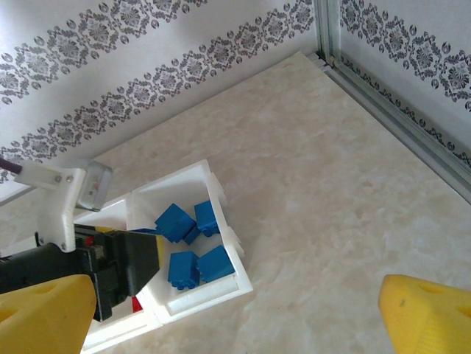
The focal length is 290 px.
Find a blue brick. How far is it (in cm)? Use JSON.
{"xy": [184, 274], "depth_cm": 37.2}
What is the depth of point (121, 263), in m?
0.249
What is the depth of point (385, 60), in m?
0.489
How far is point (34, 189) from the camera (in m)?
0.634
